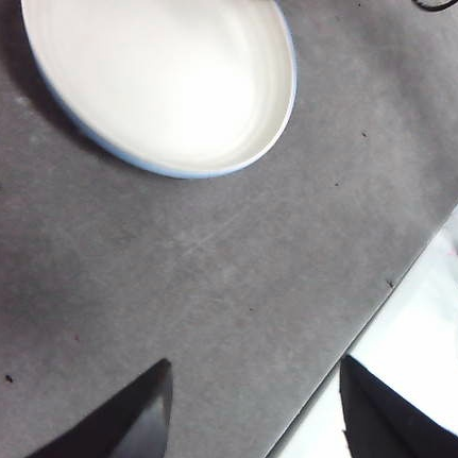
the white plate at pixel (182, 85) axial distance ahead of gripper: 12.7 in
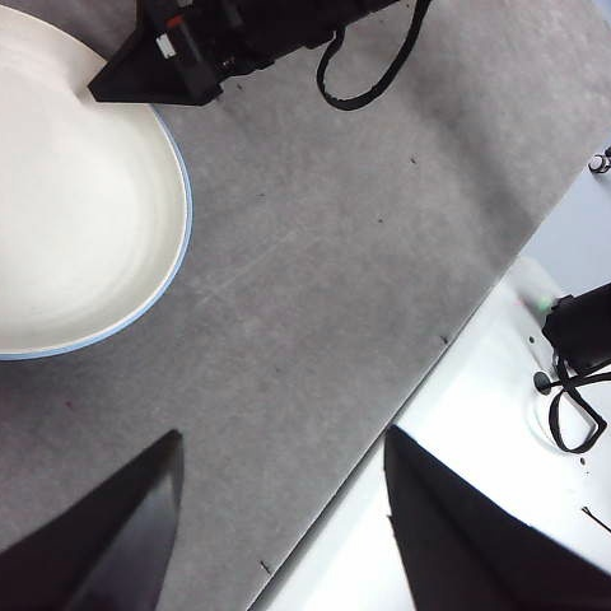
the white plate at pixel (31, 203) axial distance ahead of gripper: 8.0 in
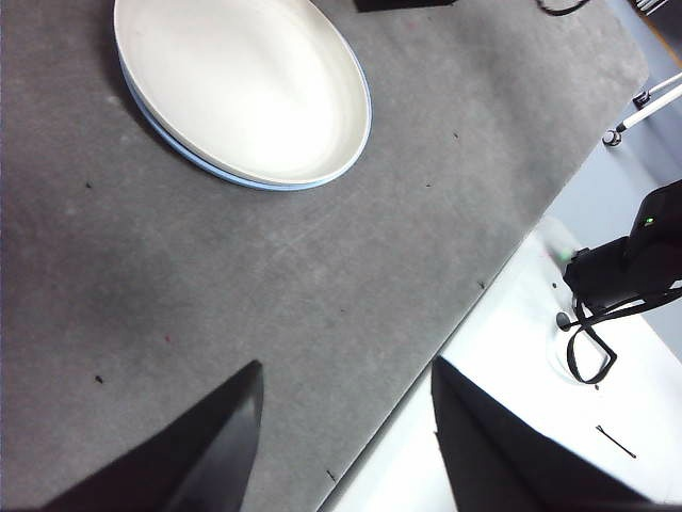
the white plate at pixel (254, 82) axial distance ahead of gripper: 12.4 in
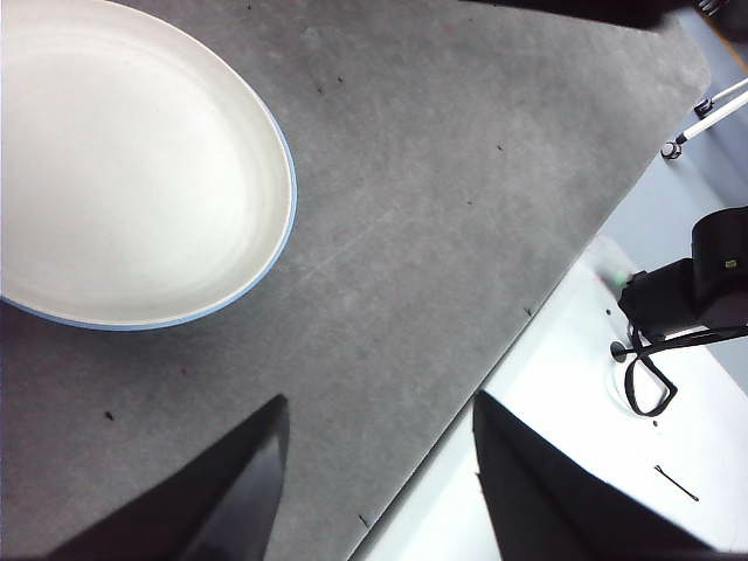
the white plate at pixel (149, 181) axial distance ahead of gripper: 8.5 in
